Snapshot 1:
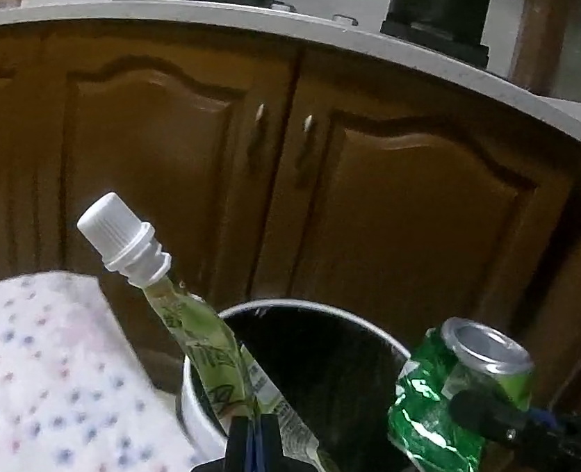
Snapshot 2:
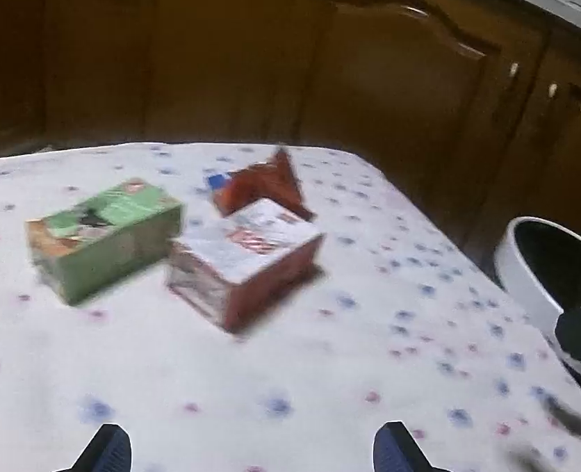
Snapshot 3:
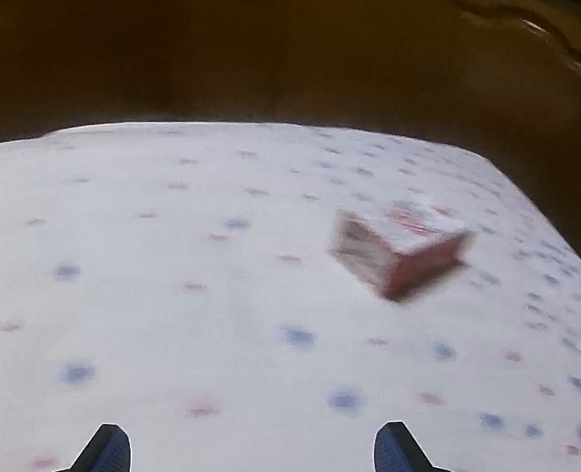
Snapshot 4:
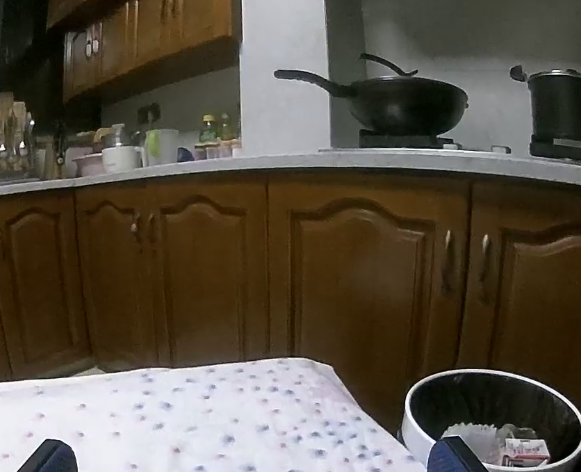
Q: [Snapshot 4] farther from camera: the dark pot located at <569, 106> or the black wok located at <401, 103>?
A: the black wok
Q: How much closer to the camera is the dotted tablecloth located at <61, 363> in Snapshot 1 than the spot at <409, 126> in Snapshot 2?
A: 18.3 in
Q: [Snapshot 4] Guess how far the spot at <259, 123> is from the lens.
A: 51.6 in
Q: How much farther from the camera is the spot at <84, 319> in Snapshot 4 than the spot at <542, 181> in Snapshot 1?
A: 37.8 in
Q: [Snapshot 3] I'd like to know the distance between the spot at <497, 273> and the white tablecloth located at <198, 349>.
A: 8.8 in
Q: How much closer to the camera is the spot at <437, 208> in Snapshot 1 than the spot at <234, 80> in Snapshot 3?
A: 22.9 in
